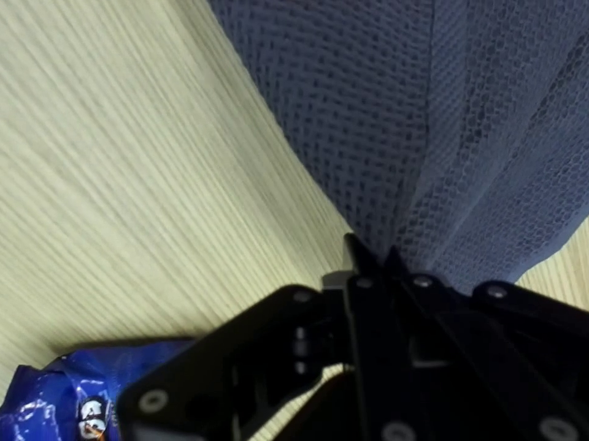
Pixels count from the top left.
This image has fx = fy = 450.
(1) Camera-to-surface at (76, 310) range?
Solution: 26.5 cm or so.
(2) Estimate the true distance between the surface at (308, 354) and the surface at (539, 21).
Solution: Just about 18.8 cm.
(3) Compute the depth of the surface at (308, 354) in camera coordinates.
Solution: It's about 11.8 cm away.
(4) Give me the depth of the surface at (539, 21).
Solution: Roughly 20.6 cm from the viewpoint.
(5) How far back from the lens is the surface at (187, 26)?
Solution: It's 19.9 cm away.
